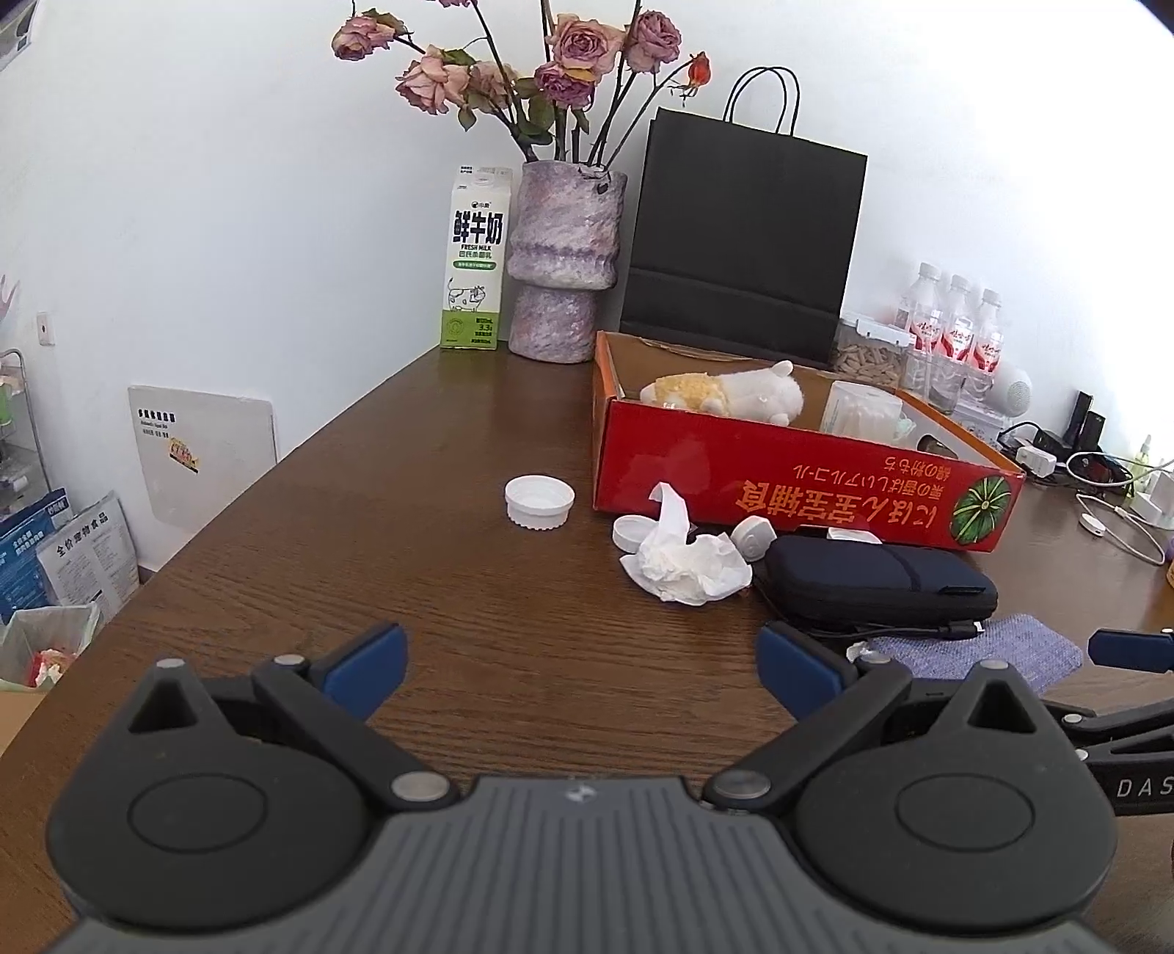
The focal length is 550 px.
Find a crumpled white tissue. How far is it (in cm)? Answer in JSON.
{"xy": [683, 558], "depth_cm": 27.1}
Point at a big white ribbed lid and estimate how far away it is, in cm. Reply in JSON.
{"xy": [540, 501], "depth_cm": 31.9}
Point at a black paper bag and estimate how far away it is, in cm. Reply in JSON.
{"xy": [742, 235], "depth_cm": 55.8}
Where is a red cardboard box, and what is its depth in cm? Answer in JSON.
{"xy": [793, 478], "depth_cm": 31.7}
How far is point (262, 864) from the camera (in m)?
0.039
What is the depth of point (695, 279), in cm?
58.7
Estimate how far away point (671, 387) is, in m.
0.359
